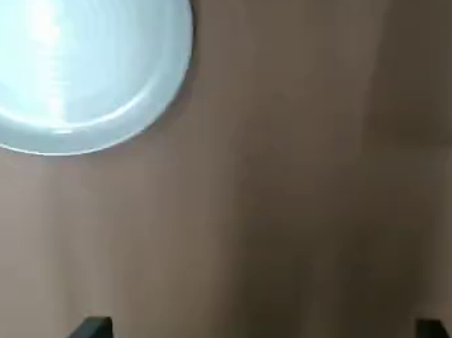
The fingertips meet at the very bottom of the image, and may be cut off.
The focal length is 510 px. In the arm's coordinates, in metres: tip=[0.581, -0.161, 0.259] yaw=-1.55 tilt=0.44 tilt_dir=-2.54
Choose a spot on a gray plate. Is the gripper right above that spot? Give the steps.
Gray plate: pixel (31, 4)
Going straight down, the gripper lands at: (201, 70)
Offset right in the picture: about -0.104 m
Offset up in the picture: about 0.055 m
Picture right, in the arm's axes = (cos(yaw), sin(yaw)) = (cos(-1.55), sin(-1.55)) = (0.021, -1.000)
Picture up, in the arm's axes = (-sin(yaw), cos(yaw)) = (1.000, 0.021)
Move = offset right * picture right + offset up * picture up = -0.104 * (0.021, -1.000) + 0.055 * (1.000, 0.021) = (0.053, 0.105) m
Goal = tip + move = (0.581, -0.161) + (0.053, 0.105) = (0.634, -0.056) m
Length of the move = sqrt(0.053^2 + 0.105^2) = 0.118 m
Lined up (within 0.02 m)? 0.118 >= 0.02, so no
